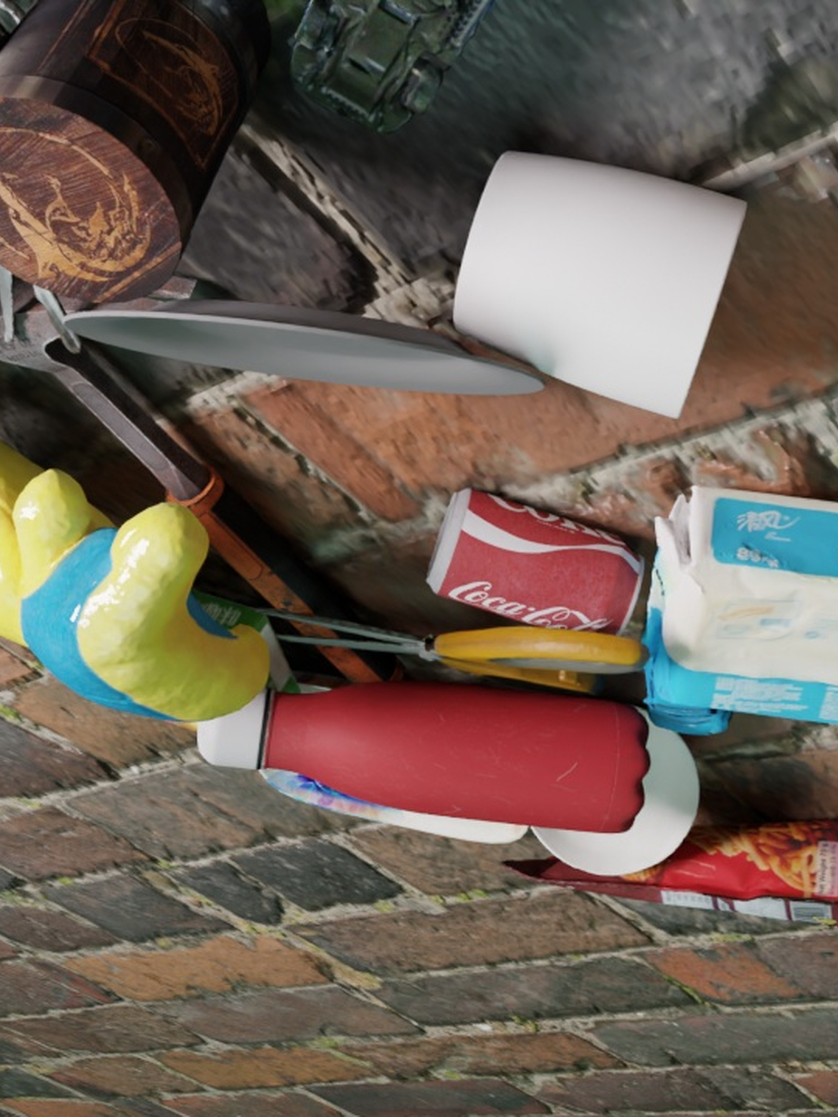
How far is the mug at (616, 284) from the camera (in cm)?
53.3
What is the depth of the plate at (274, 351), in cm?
53.7
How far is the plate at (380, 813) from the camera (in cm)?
90.7
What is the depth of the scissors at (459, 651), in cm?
71.0
